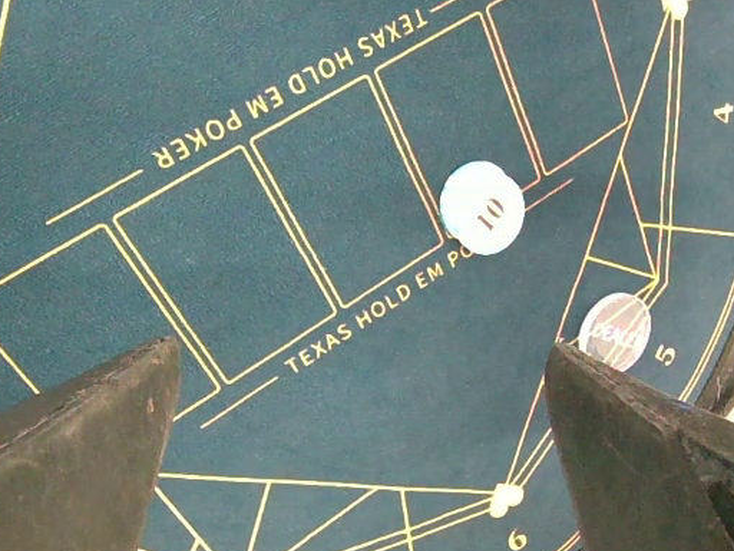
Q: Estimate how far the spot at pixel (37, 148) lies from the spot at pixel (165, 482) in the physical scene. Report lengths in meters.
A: 0.153 m
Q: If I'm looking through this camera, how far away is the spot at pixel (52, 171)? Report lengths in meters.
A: 0.231 m
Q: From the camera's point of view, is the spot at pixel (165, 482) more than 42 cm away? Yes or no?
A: No
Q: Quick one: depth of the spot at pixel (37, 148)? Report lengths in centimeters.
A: 22.7 cm
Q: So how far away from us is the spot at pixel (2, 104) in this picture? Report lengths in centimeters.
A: 21.9 cm
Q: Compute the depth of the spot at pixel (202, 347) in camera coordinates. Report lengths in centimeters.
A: 27.0 cm
